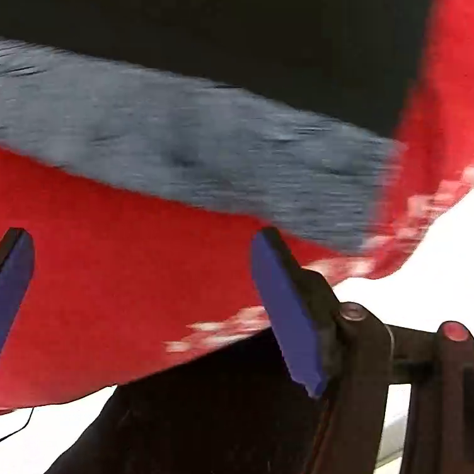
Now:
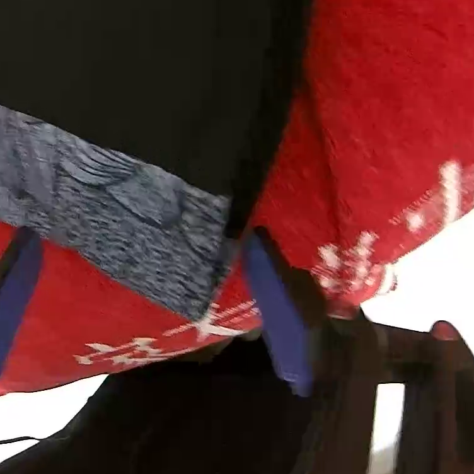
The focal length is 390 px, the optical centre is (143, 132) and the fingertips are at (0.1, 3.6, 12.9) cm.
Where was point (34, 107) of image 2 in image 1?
[207, 73]
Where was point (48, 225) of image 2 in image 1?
[214, 191]
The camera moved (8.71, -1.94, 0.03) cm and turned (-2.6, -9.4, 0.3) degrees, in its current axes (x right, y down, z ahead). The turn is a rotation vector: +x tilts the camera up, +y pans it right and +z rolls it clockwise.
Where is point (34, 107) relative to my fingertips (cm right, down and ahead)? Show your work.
Match in image 1: (207, 73)
Lens distortion: small
Corrected for the turn = (207, 73) rotated by (2.6, 9.4, -0.3) degrees = (276, 51)
Parallax in x = 276 - 34 = 242 px
Pixels from centre = 276 - 143 = 133 px
Depth = (focal length · move right - pixels from centre · move ahead) / parallax = (390 · 8.71 - 133 · 0.03) / 242 = (3396.9 - 3.99) / 242 = 3392.91 / 242 = 14.0 cm
Right of the camera = (x - centre x) · depth / focal length = (34 - 143) · 14.0 / 390 = -3.9 cm
Down from the camera = (y - centre y) · depth / focal length = (107 - 132) · 14.0 / 390 = -0.9 cm
From the fingertips = (right, down, depth) - fingertips = (-3.9, -0.9, 14.0) - (0.1, 3.6, 12.9) = (-4.0, -4.5, 1.1) cm
Between the fingers? no
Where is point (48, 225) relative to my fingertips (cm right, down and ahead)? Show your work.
Match in image 1: (214, 191)
Lens distortion: small
Corrected for the turn = (214, 191) rotated by (2.6, 9.4, -0.3) degrees = (282, 175)
Parallax in x = 282 - 48 = 234 px
Pixels from centre = 282 - 143 = 139 px
Depth = (focal length · move right - pixels from centre · move ahead) / parallax = (390 · 8.71 - 139 · 0.03) / 234 = (3396.9 - 4.17) / 234 = 3392.73 / 234 = 14.5 cm
Right of the camera ≈ -3.7 cm
Down from the camera ≈ 3.6 cm
From the fingertips = (right, down, depth) - fingertips = (-3.7, 3.6, 14.5) - (0.1, 3.6, 12.9) = (-3.8, 0.0, 1.6) cm
Between the fingers? no
